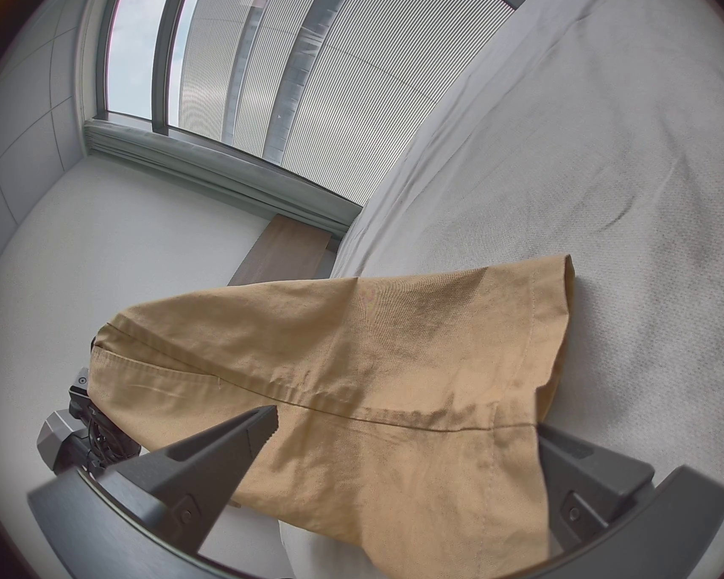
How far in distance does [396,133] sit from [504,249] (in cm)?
111.6

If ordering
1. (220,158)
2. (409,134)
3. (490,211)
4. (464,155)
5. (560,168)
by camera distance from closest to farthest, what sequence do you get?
(560,168) < (490,211) < (464,155) < (409,134) < (220,158)

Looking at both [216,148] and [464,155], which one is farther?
[216,148]

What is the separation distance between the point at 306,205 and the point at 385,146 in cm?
56.6

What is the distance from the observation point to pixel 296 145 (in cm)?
111.1

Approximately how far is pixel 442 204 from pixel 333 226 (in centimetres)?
113.6

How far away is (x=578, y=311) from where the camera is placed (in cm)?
8.9

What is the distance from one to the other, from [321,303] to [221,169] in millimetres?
1391

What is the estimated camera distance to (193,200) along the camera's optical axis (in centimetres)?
123.5

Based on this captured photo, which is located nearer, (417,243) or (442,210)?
(442,210)

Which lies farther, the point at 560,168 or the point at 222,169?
the point at 222,169

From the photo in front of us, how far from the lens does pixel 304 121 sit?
1000 millimetres

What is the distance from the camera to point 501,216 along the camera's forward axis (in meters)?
0.179

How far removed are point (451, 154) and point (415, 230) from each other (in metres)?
0.168

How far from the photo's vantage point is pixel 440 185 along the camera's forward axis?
13.42 inches

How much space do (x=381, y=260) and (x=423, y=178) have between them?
0.668 ft

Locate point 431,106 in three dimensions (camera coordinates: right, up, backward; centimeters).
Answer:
(31.2, 87.5, -83.3)

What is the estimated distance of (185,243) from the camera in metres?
1.082

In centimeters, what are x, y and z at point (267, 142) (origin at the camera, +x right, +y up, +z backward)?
(-57.3, 87.7, -112.3)

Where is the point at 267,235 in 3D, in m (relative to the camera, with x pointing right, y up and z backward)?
(-0.570, 0.326, -1.254)

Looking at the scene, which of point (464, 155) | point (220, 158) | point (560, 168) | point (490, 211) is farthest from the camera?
point (220, 158)

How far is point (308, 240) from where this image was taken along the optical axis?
4.392 ft

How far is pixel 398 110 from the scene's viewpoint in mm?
887
